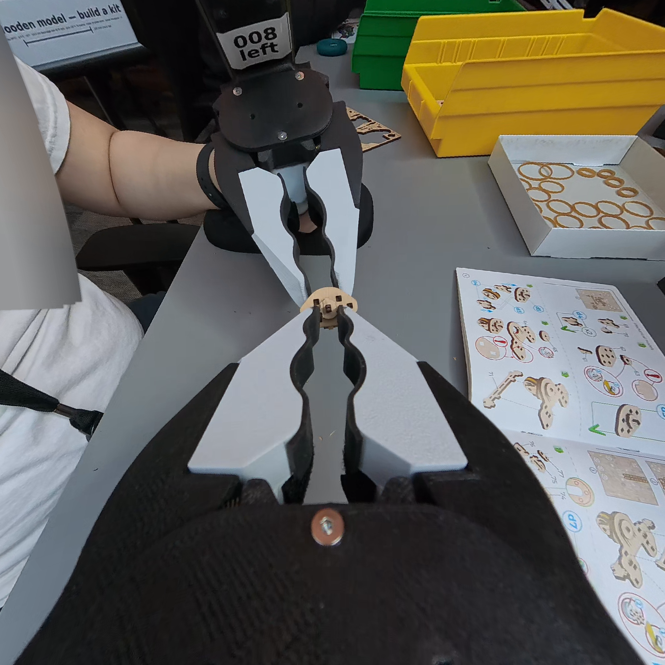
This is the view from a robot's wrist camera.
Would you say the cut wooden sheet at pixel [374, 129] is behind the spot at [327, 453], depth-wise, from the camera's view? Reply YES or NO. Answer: YES
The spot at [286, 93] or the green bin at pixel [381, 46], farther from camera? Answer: Looks like the green bin at pixel [381, 46].
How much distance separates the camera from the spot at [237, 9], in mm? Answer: It's about 134 millimetres away.
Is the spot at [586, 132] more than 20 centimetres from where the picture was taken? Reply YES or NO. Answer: YES
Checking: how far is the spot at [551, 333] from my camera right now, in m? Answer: 0.222 metres.
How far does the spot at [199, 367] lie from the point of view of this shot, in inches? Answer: 8.7 inches, roughly.
